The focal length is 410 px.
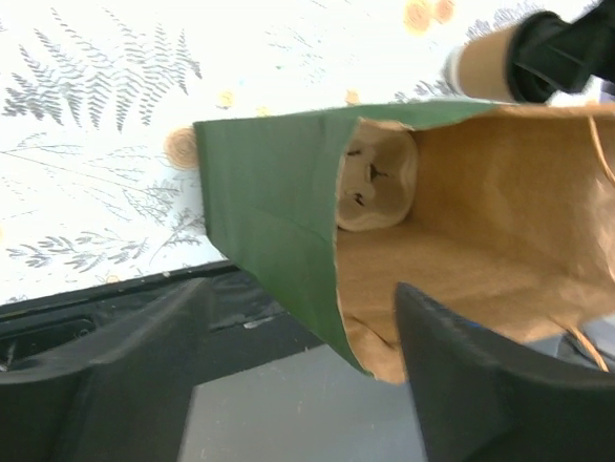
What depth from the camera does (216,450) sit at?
1.517 feet

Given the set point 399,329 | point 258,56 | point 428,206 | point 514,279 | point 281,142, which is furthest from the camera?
point 428,206

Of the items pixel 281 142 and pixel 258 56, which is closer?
pixel 281 142

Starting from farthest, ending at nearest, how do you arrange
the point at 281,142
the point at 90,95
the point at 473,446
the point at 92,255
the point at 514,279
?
the point at 92,255 > the point at 90,95 > the point at 514,279 > the point at 281,142 > the point at 473,446

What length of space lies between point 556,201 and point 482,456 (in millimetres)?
268

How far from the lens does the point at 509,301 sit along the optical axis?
0.27 m

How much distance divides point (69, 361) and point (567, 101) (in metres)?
0.72

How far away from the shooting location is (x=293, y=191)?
0.645ft

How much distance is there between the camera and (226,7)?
0.36 metres

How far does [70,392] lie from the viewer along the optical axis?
63 mm

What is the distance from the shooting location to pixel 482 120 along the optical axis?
0.34m

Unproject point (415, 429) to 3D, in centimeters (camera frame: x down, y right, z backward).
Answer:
(30.4, 16.5, -62.0)

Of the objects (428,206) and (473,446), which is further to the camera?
(428,206)

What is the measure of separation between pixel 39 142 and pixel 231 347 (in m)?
0.26

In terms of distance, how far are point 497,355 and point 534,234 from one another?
0.27m

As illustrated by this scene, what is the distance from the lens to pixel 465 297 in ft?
0.91

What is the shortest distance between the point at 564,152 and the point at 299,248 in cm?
21.0

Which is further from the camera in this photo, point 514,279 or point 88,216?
point 88,216

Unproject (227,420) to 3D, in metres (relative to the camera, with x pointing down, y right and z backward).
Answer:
(0.216, -0.091, -0.460)

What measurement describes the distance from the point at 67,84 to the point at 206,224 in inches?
6.21

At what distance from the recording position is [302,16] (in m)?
0.40

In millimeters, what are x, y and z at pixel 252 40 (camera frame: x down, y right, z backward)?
(-174, -50, -379)

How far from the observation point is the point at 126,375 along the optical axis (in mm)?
82
